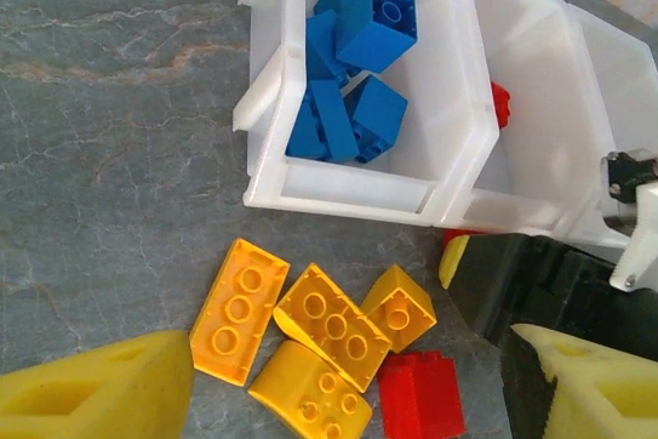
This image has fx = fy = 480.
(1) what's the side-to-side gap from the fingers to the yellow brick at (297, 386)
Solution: 22 millimeters to the left to line up with the yellow brick at (297, 386).
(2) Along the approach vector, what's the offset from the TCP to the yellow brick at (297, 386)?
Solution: 93 millimeters forward.
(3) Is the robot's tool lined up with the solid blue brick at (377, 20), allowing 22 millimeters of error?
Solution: No
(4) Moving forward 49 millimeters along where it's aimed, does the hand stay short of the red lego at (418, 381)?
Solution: Yes
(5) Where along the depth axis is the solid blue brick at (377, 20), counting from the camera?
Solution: Roughly 263 millimeters from the viewpoint.
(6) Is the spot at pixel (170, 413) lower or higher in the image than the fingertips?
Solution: In the image, the spot at pixel (170, 413) appears lower than the fingertips.
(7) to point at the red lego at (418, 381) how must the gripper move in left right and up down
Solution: Just 40 millimeters to the right and 135 millimeters down.
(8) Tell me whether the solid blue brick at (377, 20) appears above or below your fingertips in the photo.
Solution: The solid blue brick at (377, 20) appears above the fingertips in the photo.
